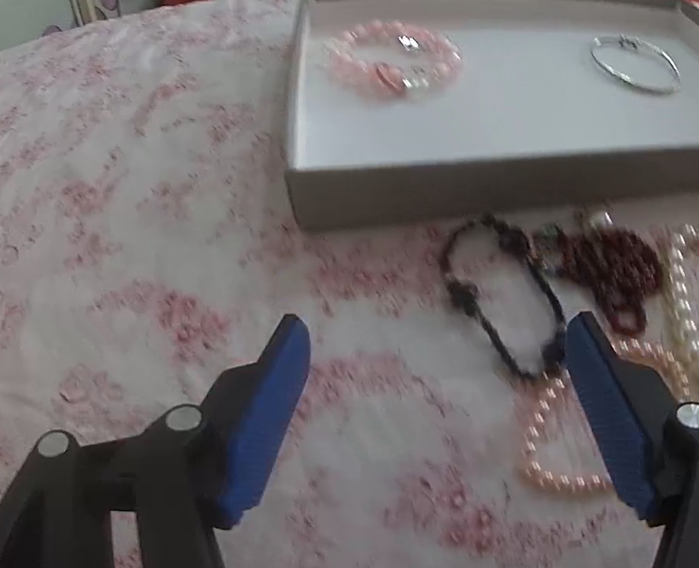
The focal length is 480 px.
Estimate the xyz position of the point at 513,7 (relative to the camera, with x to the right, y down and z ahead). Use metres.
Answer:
(0.119, -0.208, 0.305)

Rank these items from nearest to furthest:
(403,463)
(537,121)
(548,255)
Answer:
(403,463) < (548,255) < (537,121)

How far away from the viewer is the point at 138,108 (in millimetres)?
277

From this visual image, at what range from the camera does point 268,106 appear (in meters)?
0.264

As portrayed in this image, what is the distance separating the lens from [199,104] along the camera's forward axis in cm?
27.1

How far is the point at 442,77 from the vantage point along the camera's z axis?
26.6 cm

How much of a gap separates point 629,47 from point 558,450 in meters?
0.311

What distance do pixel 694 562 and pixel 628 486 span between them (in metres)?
0.026

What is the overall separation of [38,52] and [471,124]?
422 millimetres

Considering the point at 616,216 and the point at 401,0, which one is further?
the point at 401,0

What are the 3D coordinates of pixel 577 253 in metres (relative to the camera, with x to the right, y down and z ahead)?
(0.093, -0.011, 0.182)

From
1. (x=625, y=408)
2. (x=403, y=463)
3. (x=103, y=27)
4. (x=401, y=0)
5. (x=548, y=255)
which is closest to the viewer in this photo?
(x=625, y=408)

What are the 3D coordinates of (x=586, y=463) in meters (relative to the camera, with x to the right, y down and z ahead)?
(0.075, 0.063, 0.139)

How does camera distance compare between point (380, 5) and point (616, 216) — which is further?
point (380, 5)

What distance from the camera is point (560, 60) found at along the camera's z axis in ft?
0.901

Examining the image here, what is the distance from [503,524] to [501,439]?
3.0cm

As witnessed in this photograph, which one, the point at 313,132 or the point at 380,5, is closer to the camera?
the point at 313,132

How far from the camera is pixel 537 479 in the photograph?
0.454 feet

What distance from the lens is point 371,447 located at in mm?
152

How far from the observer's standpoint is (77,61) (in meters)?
0.333

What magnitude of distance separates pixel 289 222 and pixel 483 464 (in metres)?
0.128

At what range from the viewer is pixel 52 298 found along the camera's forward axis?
0.640 feet

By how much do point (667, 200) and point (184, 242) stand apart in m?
0.233
